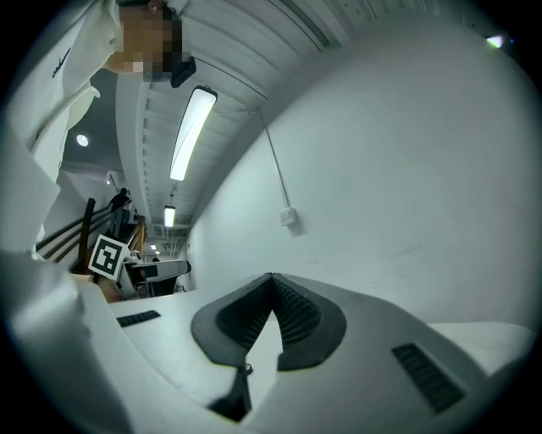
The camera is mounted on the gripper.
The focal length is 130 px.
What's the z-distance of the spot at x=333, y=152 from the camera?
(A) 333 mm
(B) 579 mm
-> (B) 579 mm
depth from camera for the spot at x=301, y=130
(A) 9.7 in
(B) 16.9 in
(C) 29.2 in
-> (C) 29.2 in
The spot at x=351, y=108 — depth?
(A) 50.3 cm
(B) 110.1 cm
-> (A) 50.3 cm
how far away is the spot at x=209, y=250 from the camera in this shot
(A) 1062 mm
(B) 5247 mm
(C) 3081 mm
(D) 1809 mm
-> (D) 1809 mm
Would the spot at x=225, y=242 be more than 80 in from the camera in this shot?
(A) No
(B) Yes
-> (A) No
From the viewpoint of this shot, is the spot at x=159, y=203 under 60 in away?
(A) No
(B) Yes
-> (A) No
